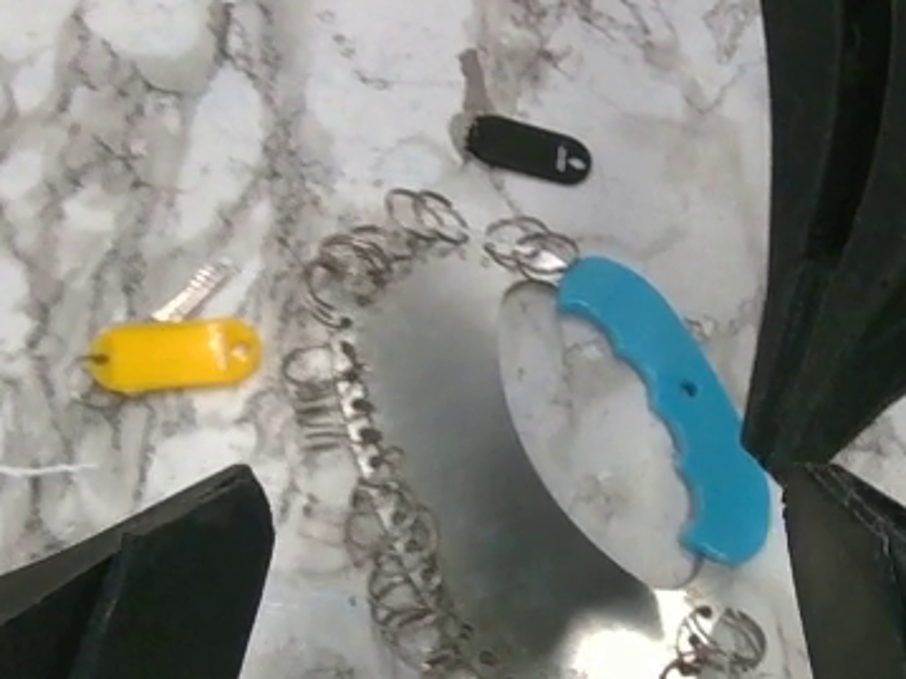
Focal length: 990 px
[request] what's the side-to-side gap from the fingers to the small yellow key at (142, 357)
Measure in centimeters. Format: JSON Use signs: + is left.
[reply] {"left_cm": 11.9}
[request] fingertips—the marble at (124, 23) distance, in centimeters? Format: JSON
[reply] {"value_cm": 29.0}
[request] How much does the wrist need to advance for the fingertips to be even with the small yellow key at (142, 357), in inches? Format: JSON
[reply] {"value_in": 4.2}
